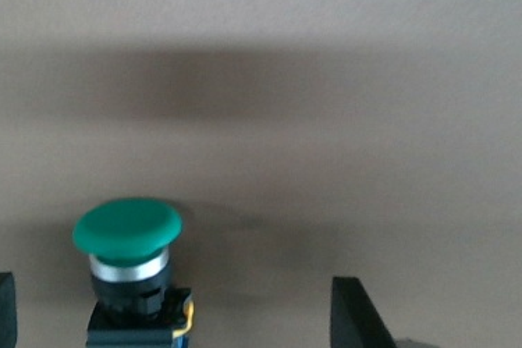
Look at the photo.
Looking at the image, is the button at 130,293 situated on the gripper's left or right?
Left.
